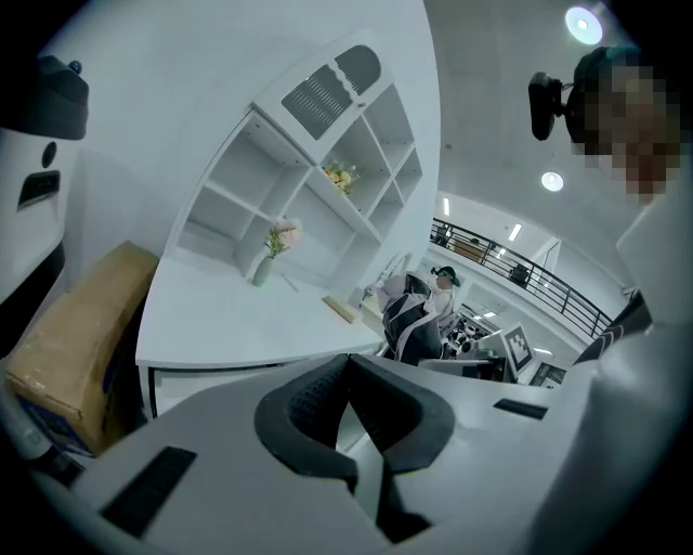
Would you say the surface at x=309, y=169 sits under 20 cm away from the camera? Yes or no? no
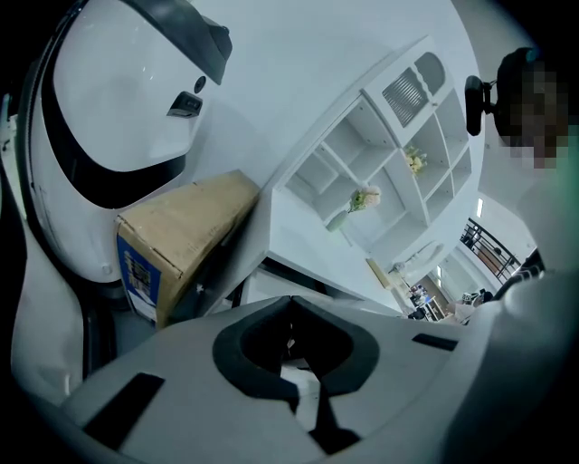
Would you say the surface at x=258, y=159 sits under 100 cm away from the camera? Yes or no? yes
